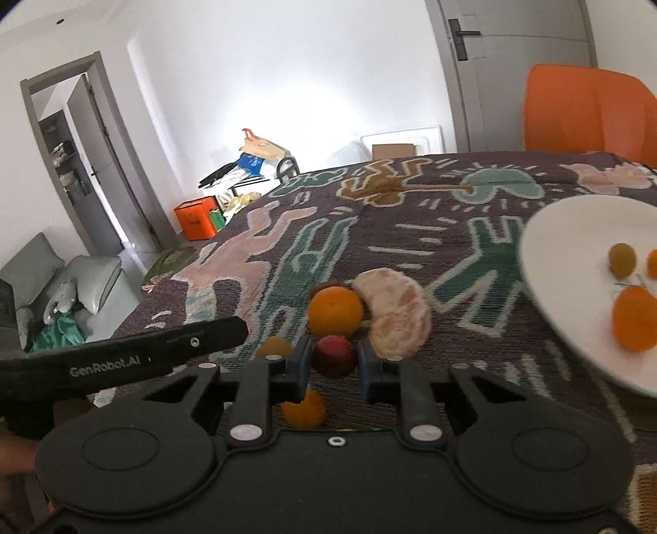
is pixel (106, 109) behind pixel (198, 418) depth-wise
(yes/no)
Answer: yes
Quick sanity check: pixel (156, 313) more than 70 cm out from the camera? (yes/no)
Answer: no
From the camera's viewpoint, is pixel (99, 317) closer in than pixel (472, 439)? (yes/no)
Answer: no
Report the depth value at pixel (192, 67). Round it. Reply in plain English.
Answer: Roughly 166 cm from the viewpoint.
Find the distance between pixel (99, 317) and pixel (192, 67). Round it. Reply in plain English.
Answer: Roughly 177 cm in a straight line.
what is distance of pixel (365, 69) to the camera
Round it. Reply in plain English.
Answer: Its depth is about 140 cm.
